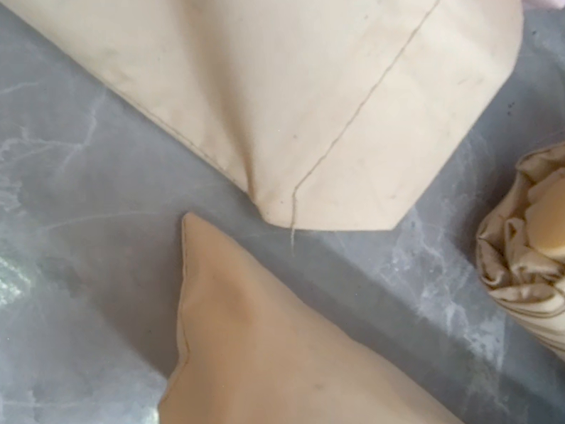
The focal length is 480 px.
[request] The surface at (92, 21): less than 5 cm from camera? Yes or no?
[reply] no
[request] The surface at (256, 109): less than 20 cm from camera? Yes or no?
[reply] yes
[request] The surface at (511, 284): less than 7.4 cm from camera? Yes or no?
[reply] no
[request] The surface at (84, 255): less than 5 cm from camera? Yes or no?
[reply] no
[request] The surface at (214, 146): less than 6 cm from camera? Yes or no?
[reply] no
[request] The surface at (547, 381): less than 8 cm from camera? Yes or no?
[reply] no
